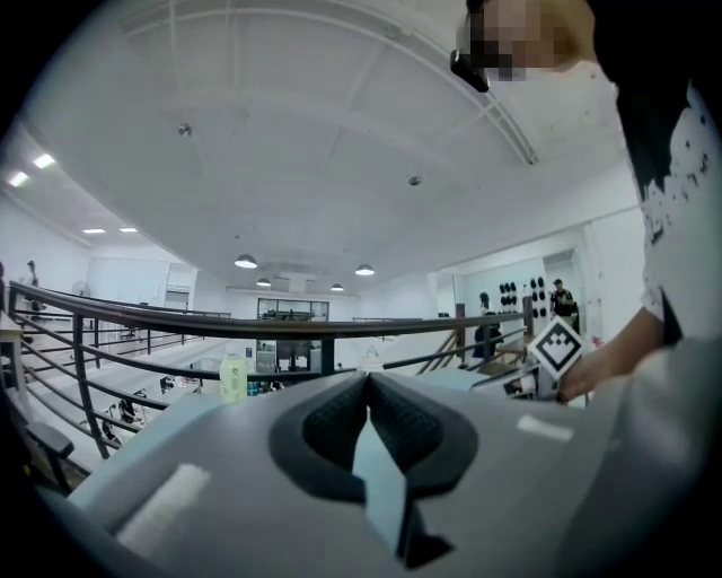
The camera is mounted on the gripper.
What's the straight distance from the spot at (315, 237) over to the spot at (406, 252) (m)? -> I get 2.88 m.
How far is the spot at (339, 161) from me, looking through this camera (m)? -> Looks like 2.57 m.
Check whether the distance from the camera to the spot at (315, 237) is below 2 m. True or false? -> False.
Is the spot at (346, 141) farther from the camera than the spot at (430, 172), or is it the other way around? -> The spot at (430, 172) is further away.
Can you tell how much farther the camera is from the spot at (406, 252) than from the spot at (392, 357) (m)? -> Depth difference is 2.22 m.
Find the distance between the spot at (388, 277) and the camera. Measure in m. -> 5.79 m or so.
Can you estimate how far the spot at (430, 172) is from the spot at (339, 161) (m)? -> 1.69 m
